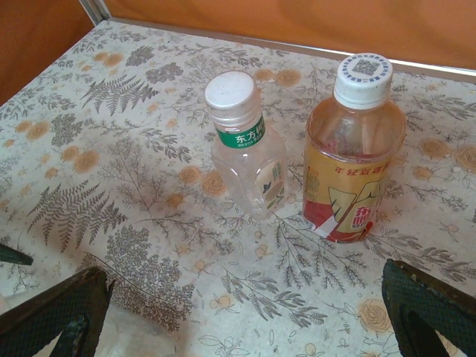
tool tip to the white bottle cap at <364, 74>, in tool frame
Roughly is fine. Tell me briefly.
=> Go 7 centimetres right, 5 centimetres up and 9 centimetres forward.
